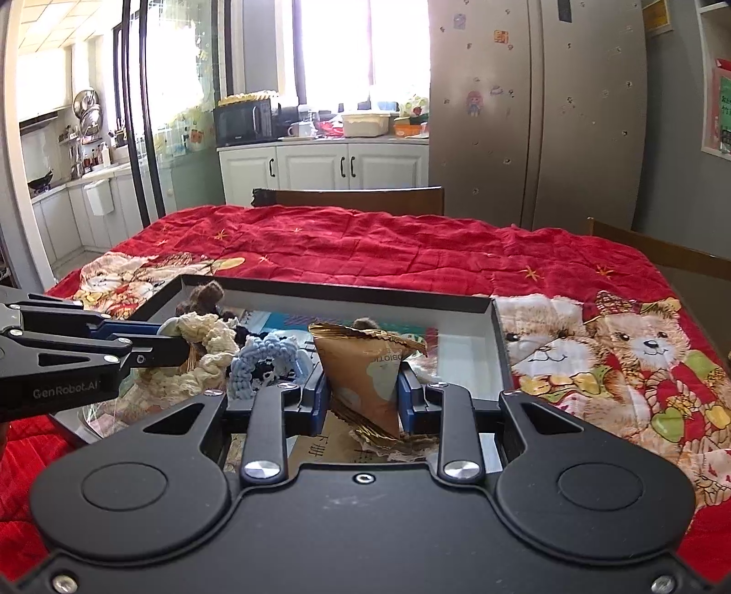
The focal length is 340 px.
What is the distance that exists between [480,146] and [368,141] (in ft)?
2.223

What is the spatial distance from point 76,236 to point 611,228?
4.123m

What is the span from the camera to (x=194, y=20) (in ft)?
4.992

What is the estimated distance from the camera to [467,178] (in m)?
1.243

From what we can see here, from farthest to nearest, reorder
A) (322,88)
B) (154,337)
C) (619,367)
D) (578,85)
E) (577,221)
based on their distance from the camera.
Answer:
(322,88)
(577,221)
(578,85)
(619,367)
(154,337)

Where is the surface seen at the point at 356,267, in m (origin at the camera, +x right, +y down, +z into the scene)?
(-0.009, -0.024, 0.408)

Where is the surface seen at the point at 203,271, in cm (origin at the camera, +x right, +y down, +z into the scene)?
(-21.6, -2.3, 42.4)

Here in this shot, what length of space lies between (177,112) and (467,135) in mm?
1719

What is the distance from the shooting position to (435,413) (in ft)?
0.310

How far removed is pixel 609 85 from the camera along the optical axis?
861mm

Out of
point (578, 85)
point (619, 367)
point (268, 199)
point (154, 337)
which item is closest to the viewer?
point (154, 337)

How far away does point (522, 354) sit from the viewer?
264 mm

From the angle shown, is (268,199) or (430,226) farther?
(268,199)

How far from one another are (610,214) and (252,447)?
1481mm

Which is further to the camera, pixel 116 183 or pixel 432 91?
pixel 116 183

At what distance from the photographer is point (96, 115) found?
8.139 feet

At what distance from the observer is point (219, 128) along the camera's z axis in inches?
73.88

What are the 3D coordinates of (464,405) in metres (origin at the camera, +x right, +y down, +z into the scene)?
(0.026, 0.031, 0.083)

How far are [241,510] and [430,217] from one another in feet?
1.744

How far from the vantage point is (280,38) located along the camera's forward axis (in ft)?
5.876

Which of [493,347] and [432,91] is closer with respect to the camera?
[493,347]

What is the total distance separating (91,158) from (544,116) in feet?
13.126

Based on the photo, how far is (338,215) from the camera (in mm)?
548
